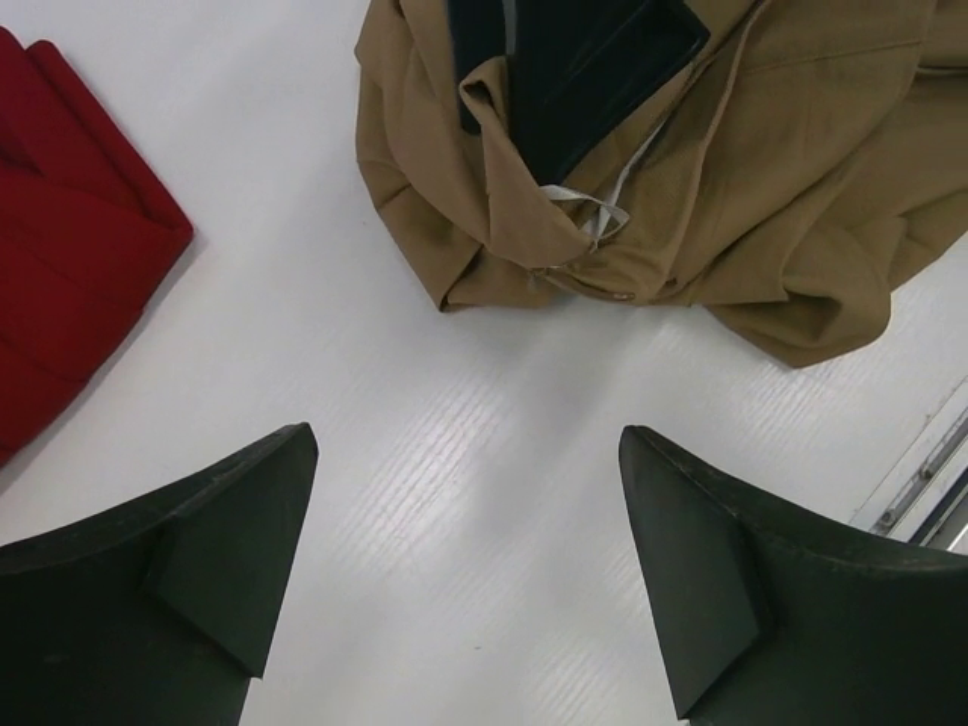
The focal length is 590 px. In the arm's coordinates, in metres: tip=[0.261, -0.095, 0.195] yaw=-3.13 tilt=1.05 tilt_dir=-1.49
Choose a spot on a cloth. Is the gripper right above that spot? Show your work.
Cloth: pixel (797, 188)
Spot straight below the gripper: (517, 452)
Offset right in the picture ≈ 0.141 m
Offset up in the picture ≈ 0.122 m
Picture right, in the arm's axes = (cos(yaw), sin(yaw)) = (cos(-3.13), sin(-3.13)) = (-1.000, -0.012)
Picture up, in the arm's axes = (-sin(yaw), cos(yaw)) = (0.012, -1.000)
Move = offset right × picture right + offset up × picture up = 0.141 × (-1.000, -0.012) + 0.122 × (0.012, -1.000) = (-0.140, -0.124) m
Target = tip + move = (0.261, -0.095) + (-0.140, -0.124) = (0.121, -0.219) m
Length of the move = √((-0.140)² + (-0.124)²) = 0.187 m
Lined up (within 0.02 m)? 0.187 ≥ 0.02, so no
